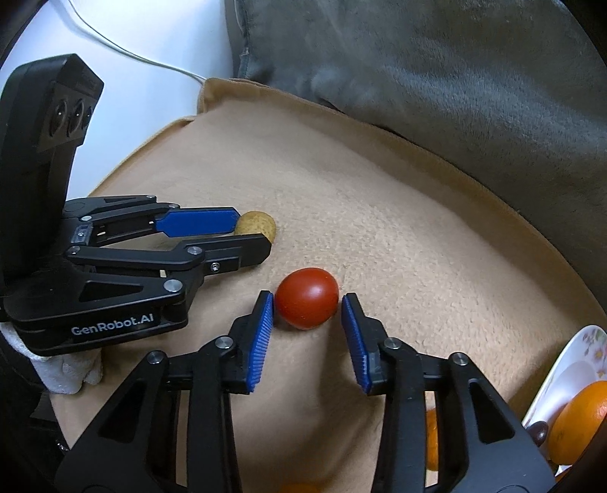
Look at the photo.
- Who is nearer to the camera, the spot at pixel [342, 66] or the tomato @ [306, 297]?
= tomato @ [306, 297]
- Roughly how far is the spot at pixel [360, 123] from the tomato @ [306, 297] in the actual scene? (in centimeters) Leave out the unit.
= 15.6
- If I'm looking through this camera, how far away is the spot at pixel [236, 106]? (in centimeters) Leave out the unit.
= 24.2
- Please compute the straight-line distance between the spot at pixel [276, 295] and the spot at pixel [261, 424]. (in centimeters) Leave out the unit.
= 7.4
